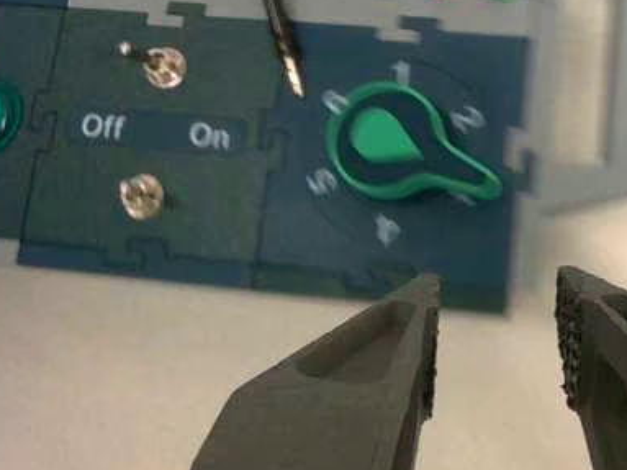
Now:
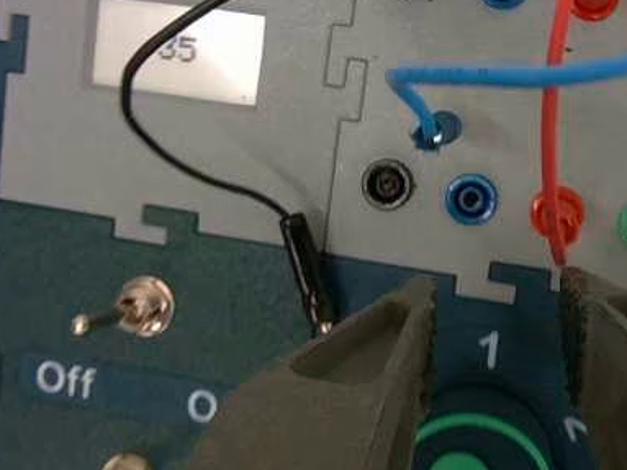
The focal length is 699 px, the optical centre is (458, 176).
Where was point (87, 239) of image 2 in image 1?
[127, 28]
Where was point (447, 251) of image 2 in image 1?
[371, 12]
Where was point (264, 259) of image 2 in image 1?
[250, 30]
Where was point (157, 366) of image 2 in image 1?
[170, 110]
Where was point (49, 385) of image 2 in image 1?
[91, 131]
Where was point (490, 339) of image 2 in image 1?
[399, 67]
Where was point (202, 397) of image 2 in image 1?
[200, 127]
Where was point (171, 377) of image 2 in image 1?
[179, 116]
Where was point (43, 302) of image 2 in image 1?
[91, 73]
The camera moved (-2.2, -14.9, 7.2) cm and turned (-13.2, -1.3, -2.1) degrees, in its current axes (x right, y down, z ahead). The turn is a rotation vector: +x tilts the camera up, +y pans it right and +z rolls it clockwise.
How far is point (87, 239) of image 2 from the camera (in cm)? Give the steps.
Same point in image 1: (127, 28)
Lens distortion: small
With the camera's turn undone = (127, 28) rotated by (13.2, 1.3, 2.1) degrees = (129, -163)
Disparity in y = -163 − 239 = -402 px
Pixels from centre = -163 − 176 = -339 px
Depth = (focal length × move down − pixels from centre × move ahead) / disparity = (699 × (-14.9) − (-339) × 7.2) / (-402) = (-10415.1 − (-2440.8)) / (-402) = -7974.3 / (-402) = 19.8 cm
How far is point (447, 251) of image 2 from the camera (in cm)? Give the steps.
Same point in image 1: (371, 12)
Lens distortion: small
With the camera's turn undone = (371, 12) rotated by (13.2, 1.3, 2.1) degrees = (390, -174)
Disparity in y = -174 − 251 = -425 px
Pixels from centre = -174 − 176 = -350 px
Depth = (focal length × move down − pixels from centre × move ahead) / disparity = (699 × (-14.9) − (-350) × 7.2) / (-425) = (-10415.1 − (-2520)) / (-425) = -7895.1 / (-425) = 18.6 cm
